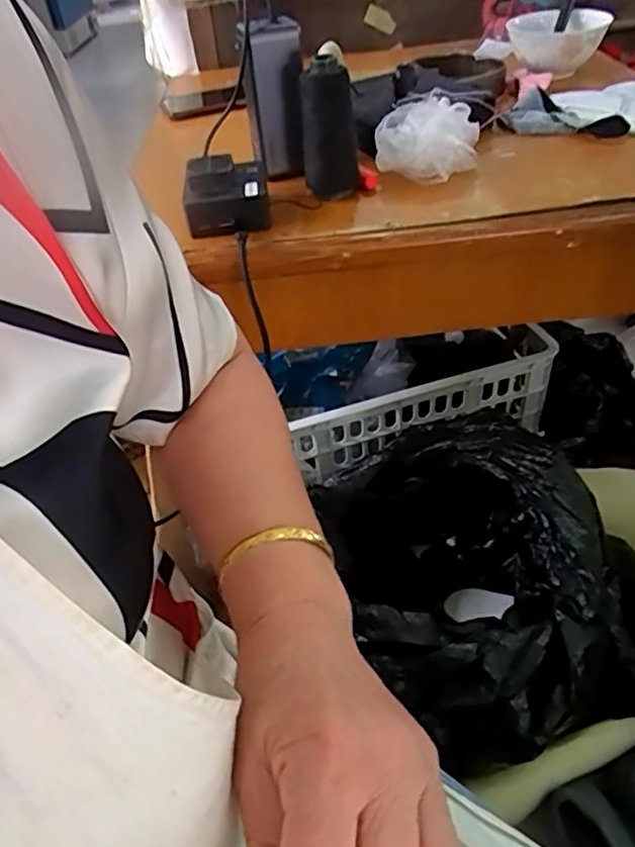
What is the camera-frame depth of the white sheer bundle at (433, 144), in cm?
60.1
